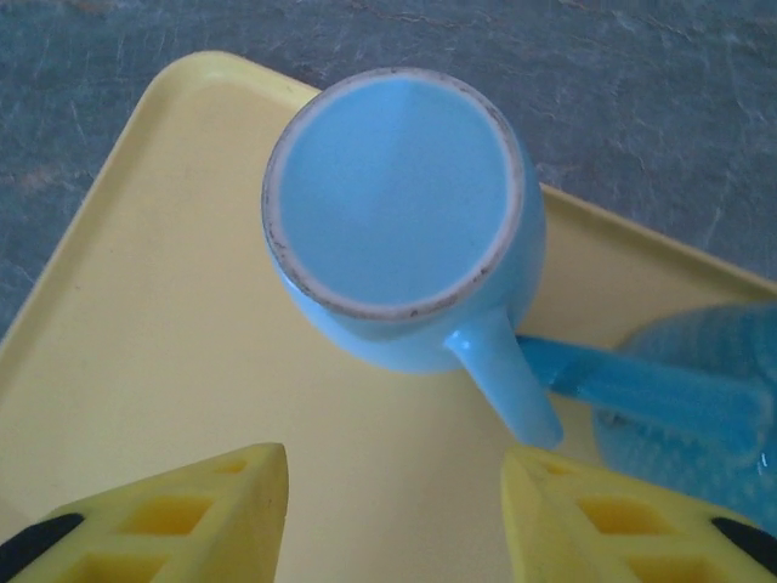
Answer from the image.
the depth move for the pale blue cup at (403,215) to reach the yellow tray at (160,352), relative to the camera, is farther
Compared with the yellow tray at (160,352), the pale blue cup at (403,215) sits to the right in the photo.
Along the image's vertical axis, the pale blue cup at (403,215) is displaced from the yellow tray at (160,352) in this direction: up.
